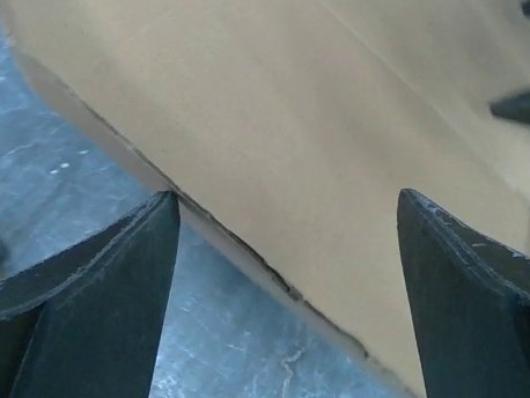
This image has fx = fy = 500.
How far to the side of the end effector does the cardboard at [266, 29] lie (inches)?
Left: 0.5 inches.
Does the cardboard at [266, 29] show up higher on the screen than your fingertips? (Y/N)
Y.
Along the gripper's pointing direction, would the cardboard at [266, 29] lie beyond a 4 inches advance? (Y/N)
Y.
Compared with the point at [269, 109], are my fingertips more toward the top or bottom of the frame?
Bottom.
